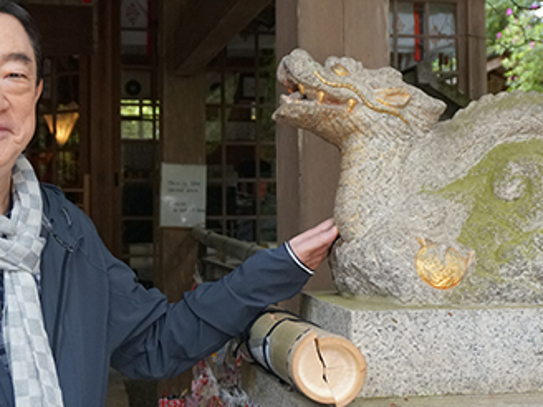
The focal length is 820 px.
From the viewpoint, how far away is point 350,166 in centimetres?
235

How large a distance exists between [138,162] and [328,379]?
5.89 metres

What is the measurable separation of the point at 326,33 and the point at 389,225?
78 centimetres

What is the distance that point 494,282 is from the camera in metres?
2.13

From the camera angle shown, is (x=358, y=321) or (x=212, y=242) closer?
(x=358, y=321)

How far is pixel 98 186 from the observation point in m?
7.26

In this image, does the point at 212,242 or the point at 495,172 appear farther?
the point at 212,242

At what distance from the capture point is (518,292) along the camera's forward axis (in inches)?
84.2

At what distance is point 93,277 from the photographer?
202 centimetres

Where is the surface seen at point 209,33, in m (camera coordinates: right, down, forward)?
(-0.37, -1.00, 4.82)

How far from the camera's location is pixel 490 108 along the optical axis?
7.75ft

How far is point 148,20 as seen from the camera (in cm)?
729

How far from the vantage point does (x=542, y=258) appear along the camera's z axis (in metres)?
2.15

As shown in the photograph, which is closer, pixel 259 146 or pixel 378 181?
pixel 378 181

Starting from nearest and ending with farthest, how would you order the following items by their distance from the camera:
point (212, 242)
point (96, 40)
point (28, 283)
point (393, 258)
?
point (28, 283) → point (393, 258) → point (212, 242) → point (96, 40)

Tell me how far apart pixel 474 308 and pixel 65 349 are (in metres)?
1.01

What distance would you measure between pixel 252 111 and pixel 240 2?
3212mm

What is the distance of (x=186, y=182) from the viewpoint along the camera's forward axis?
236 inches

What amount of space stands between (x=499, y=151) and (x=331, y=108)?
1.58 ft

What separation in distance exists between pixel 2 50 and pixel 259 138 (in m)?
5.55

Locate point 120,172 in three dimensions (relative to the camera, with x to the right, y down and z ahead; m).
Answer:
(-1.36, -0.27, 7.32)

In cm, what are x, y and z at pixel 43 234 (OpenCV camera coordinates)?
(-55, 7, 197)

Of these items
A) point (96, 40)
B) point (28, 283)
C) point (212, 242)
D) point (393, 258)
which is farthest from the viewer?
point (96, 40)
